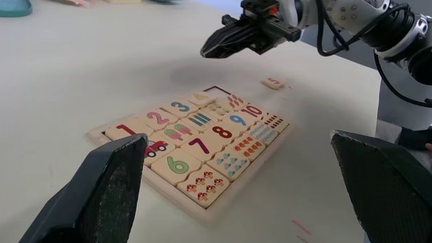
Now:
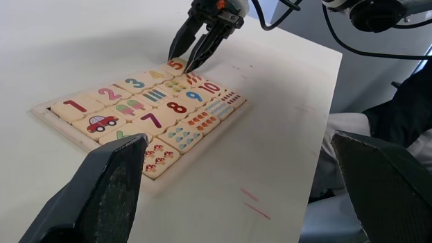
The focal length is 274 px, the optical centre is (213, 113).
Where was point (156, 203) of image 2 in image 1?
[210, 234]
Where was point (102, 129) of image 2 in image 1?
[154, 154]
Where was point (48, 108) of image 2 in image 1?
[103, 132]
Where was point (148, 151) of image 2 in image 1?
[198, 178]
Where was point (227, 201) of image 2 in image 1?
[280, 234]
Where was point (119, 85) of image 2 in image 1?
[166, 109]
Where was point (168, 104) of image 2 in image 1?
[214, 128]
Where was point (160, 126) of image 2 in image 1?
[208, 152]
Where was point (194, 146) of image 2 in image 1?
[242, 174]
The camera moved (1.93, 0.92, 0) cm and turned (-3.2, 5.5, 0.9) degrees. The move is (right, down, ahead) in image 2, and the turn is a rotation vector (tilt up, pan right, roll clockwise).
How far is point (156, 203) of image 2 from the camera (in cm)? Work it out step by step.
Same point in image 1: (210, 234)
Lens distortion: small
Corrected for the turn = (210, 234) rotated by (3.2, -5.5, -0.9) degrees = (186, 217)
Disparity in x = 186 - 156 = 30 px
Pixels from centre = 186 - 213 = -27 px
Depth = (focal length × move right - pixels from centre × move ahead) / disparity = (274 × 1.93 - (-27) × 0) / 30 = (528.82 - 0) / 30 = 528.82 / 30 = 17.6 cm
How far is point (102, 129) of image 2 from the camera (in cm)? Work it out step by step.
Same point in image 1: (154, 154)
Lens distortion: small
Corrected for the turn = (154, 154) rotated by (3.2, -5.5, -0.9) degrees = (127, 140)
Disparity in x = 127 - 102 = 25 px
Pixels from centre = 127 - 213 = -86 px
Depth = (focal length × move right - pixels from centre × move ahead) / disparity = (274 × 1.93 - (-86) × 0) / 25 = (528.82 - 0) / 25 = 528.82 / 25 = 21.2 cm
